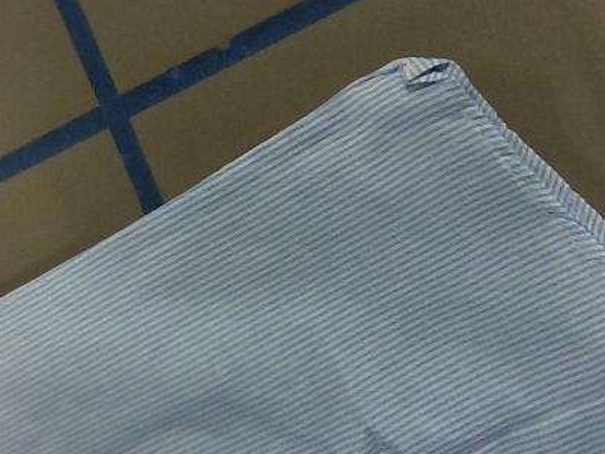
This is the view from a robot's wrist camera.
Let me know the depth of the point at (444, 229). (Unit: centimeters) 23.7 centimeters
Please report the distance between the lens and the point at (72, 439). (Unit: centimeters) 29.3 centimeters
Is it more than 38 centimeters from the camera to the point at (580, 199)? no
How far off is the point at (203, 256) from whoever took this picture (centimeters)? 26.5 centimeters
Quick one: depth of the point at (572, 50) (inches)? 9.1 inches
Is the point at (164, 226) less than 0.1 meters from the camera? no
